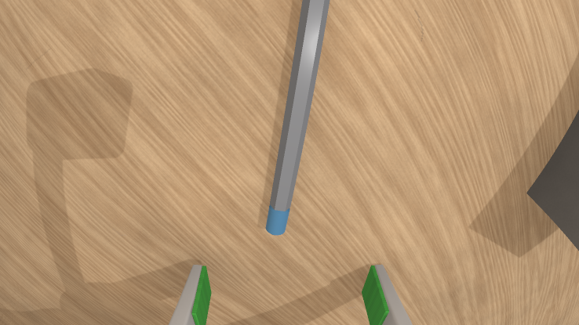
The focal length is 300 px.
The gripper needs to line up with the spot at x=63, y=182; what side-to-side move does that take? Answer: Left: 10.5 centimetres
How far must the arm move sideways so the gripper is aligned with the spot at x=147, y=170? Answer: Left: 5.7 centimetres
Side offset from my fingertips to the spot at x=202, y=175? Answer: Left: 3.5 centimetres
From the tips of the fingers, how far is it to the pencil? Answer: About 8.0 centimetres
